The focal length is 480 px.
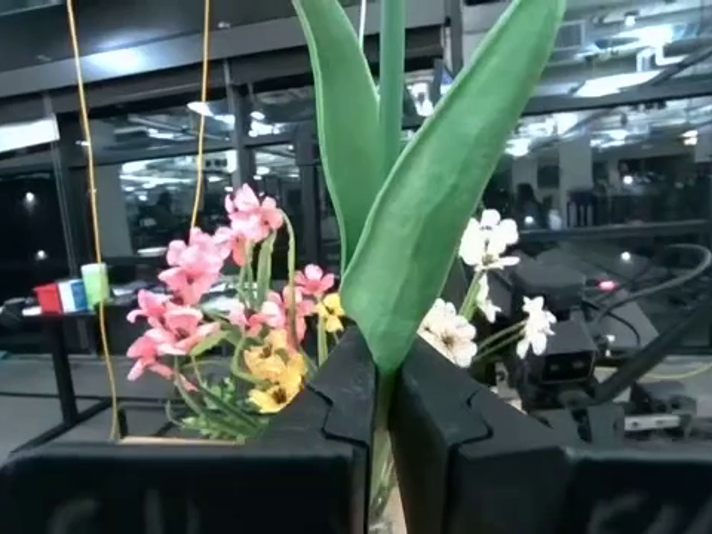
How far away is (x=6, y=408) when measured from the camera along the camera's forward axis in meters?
3.047

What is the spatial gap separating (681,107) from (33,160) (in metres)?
4.198

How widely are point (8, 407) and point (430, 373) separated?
12.736 ft

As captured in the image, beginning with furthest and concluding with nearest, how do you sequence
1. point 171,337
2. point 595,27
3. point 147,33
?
point 147,33
point 595,27
point 171,337

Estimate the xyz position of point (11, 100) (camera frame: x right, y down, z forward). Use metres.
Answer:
(-2.515, -1.217, 3.354)

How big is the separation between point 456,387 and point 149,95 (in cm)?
371.1

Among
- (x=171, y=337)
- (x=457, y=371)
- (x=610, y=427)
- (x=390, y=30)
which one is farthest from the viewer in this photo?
(x=610, y=427)

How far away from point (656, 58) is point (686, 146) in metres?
0.507

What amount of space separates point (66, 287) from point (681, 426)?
265.8 cm

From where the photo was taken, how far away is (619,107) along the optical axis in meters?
2.753

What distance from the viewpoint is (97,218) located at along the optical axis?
3419mm

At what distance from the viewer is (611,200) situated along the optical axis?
2780 mm

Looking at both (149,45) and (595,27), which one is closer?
(595,27)

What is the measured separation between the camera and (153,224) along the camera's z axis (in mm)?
3380

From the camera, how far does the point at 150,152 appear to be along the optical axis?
333.7 cm

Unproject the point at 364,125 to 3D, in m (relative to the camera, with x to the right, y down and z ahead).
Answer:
(0.002, -0.032, 0.108)

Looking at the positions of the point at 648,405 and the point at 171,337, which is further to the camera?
the point at 648,405

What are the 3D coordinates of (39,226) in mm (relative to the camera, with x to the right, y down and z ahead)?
(-2379, -306, 3465)

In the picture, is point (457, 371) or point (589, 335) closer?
point (457, 371)

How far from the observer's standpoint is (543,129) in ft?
9.388

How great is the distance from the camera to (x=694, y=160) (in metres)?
2.651

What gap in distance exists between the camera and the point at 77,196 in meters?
3.412

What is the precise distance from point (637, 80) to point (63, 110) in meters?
3.720
